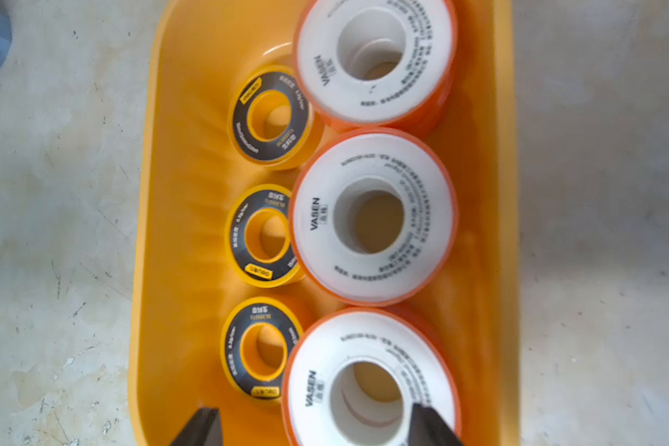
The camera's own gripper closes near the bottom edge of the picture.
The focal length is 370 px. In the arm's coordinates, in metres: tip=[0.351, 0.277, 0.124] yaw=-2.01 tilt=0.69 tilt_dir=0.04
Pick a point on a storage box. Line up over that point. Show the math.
Storage box: at (155, 218)
Where the gripper would land: (353, 373)
Offset right in the image ≈ -0.095 m
Offset up in the image ≈ 0.063 m
Image right, in the arm's axes = (cos(yaw), sin(yaw)) = (cos(-2.01), sin(-2.01)) = (-0.425, -0.905)
Image up, in the arm's axes = (-sin(yaw), cos(yaw)) = (0.905, -0.425)
Move = offset right × image right + offset up × image up = -0.095 × (-0.425, -0.905) + 0.063 × (0.905, -0.425) = (0.097, 0.059) m
New position = tip + move = (0.351, 0.277) + (0.097, 0.059) = (0.448, 0.336) m
Length of the move = √(0.097² + 0.059²) = 0.114 m
Already lined up (within 0.02 m)? 0.114 ≥ 0.02, so no
